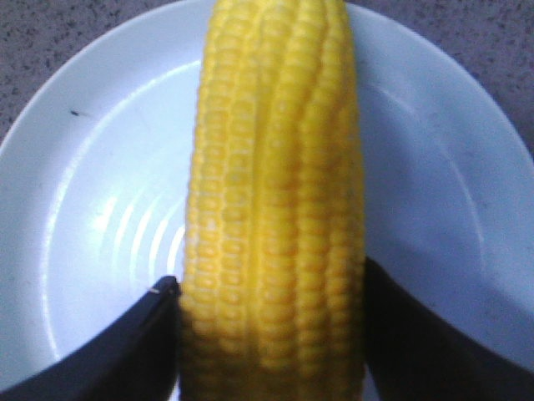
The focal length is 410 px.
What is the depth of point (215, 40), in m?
0.11
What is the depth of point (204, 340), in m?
0.09
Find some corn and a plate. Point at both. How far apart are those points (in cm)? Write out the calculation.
Corn: pixel (271, 298), depth ≈ 9.1 cm
Plate: pixel (95, 154), depth ≈ 15.0 cm
Difference across the image ≈ 7.3 cm
Depth difference = 15.0 - 9.1 = 5.9 cm
Straight-line distance = √(difference across the image² + depth difference²) = √(7.3² + 5.9²) = 9.4 cm
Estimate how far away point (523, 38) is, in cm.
14.7
